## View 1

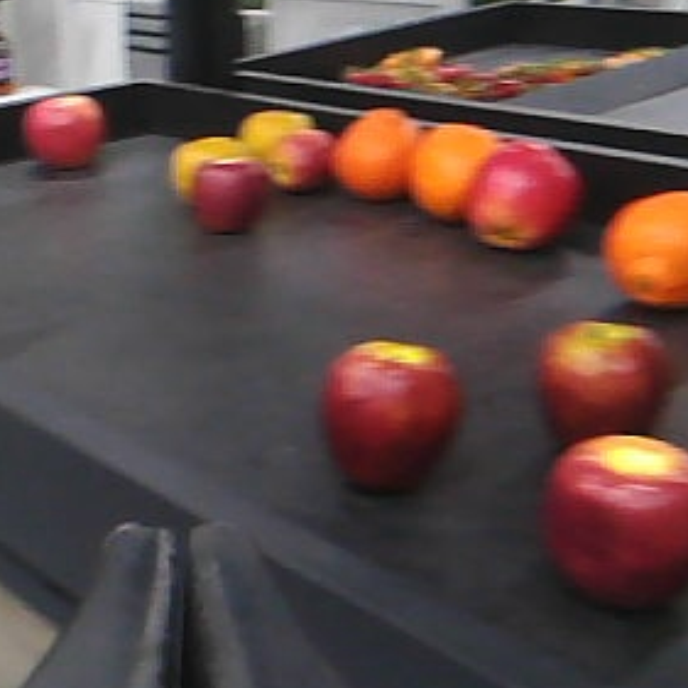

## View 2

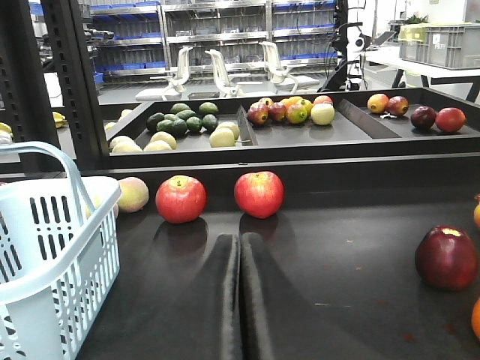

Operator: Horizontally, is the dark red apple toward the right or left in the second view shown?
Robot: Right
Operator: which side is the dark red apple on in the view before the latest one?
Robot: Left
